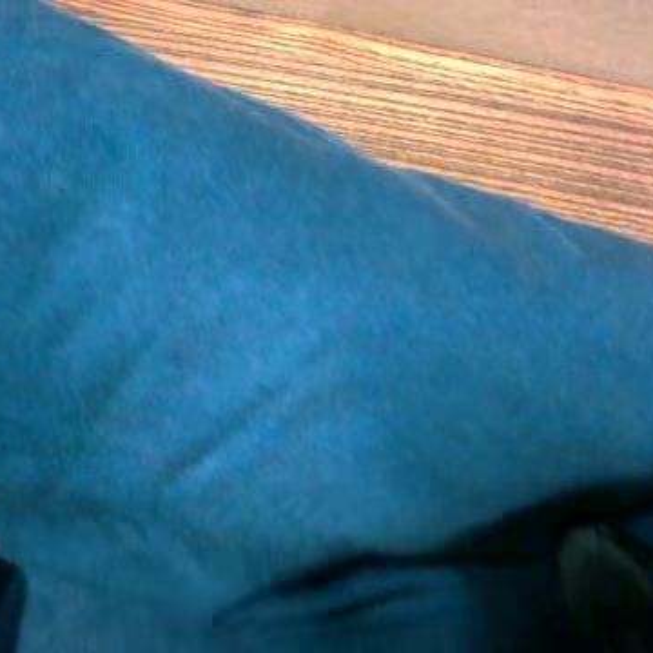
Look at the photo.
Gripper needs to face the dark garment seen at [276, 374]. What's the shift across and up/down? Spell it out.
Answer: Right: two millimetres, up: twenty-seven millimetres.
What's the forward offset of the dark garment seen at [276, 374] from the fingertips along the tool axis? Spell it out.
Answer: Five millimetres.
